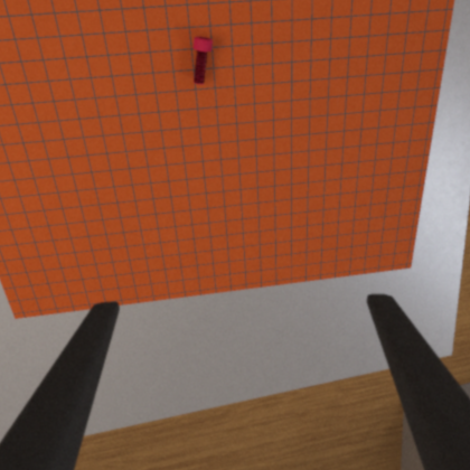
1. Along the line the hand is pointing, how far ahead of the fingertips does the bolt lie? Answer in cm.
about 28 cm
2. how far forward must the claw go to be level with pixel (x=160, y=153)
Answer in cm.
about 29 cm
3. From the end effector's own viewpoint, up or down to point at the bolt?
up
4. Starting from the current fingertip position, how should the arm move in the gripper frame to reach pixel (x=353, y=30)? Answer in cm.
10 cm to the right, 4 cm up, 31 cm forward
5. How much more must the gripper move forward for its fingers to be level with pixel (x=204, y=238)? Answer in cm.
about 29 cm
